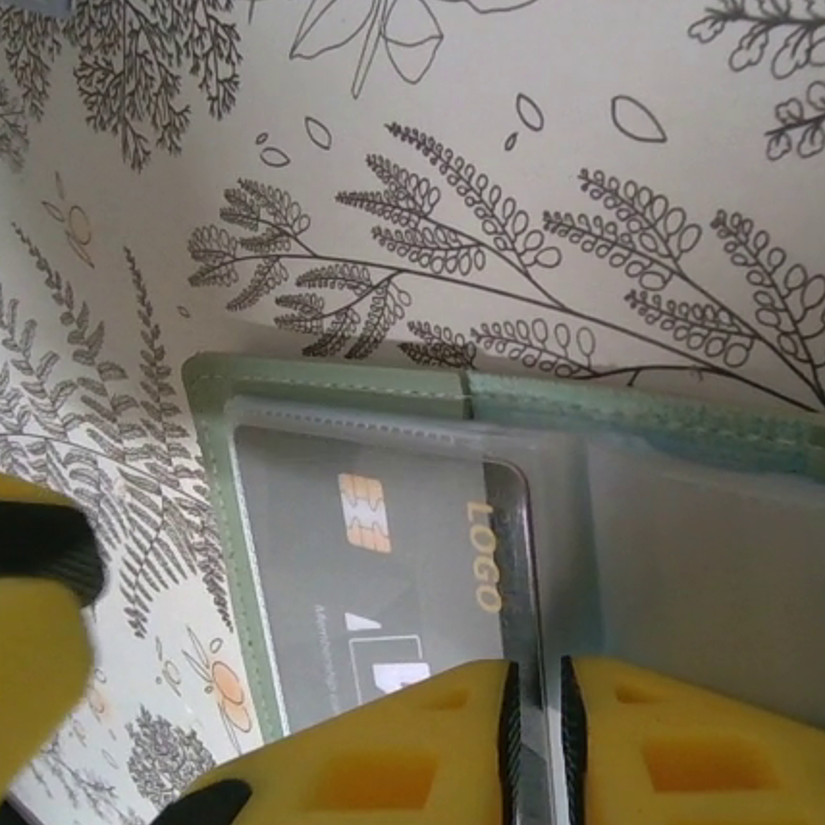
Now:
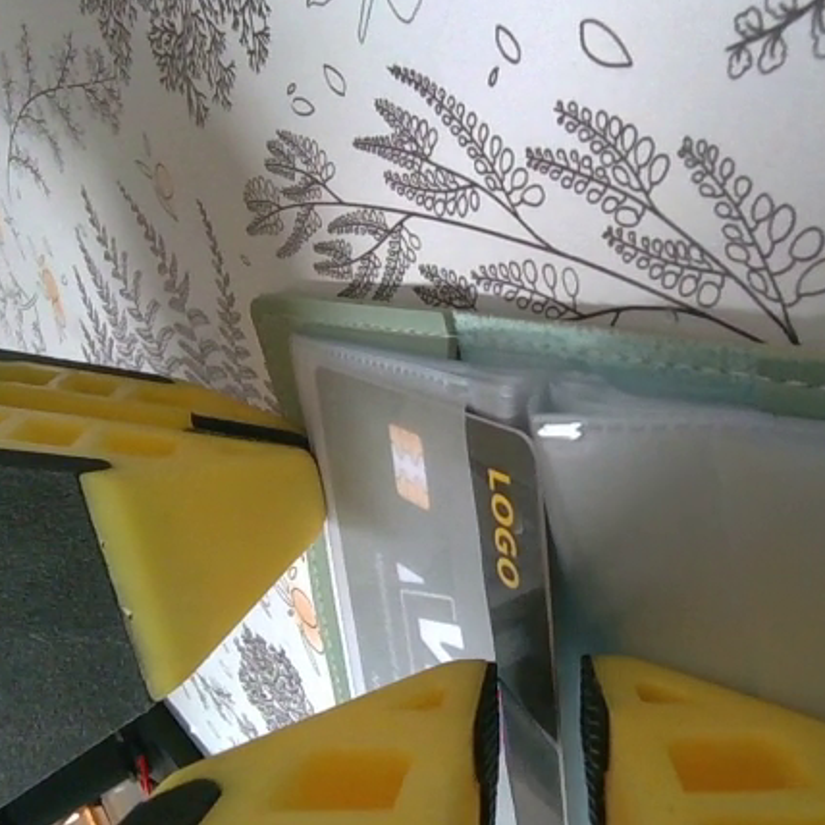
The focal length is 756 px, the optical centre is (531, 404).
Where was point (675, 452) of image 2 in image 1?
[711, 505]
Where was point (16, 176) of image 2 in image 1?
out of view
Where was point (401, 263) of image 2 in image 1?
[386, 319]
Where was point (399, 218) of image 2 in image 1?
[387, 274]
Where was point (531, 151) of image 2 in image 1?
[549, 214]
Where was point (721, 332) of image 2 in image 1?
[749, 391]
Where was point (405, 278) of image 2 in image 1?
[390, 334]
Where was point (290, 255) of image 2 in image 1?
[244, 308]
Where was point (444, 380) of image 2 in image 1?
[450, 438]
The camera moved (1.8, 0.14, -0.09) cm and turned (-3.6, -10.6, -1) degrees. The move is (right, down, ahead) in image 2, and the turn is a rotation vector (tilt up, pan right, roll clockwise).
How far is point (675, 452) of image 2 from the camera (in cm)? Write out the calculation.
In image 1: (711, 505)
Lens distortion: small
With the camera's turn undone = (711, 505) rotated by (3.6, 10.6, 1) degrees = (864, 466)
Parallax in x = 864 - 675 = 189 px
Pixels from centre = 864 - 531 = 333 px
Depth = (focal length * move right - pixels from centre * move ahead) / parallax = (756 * 1.8 - 333 * (-0.09)) / 189 = (1360.8 - (-29.97)) / 189 = 1390.77 / 189 = 7.4 cm
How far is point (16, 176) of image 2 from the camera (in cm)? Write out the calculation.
In image 1: out of view, so can't triangulate
Depth ~ 23.7 cm
